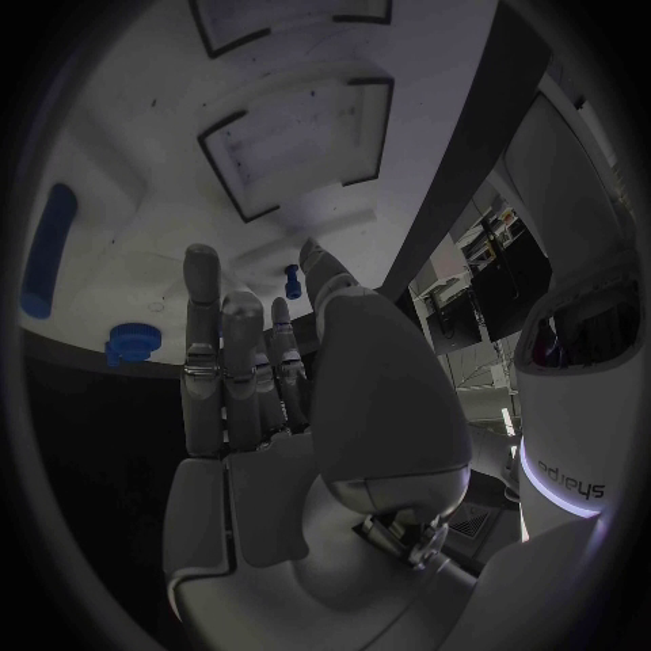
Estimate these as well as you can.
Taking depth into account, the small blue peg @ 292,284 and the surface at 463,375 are 4.283 meters apart.
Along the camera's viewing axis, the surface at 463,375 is 3.087 meters out.
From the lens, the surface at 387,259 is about 0.207 meters away.
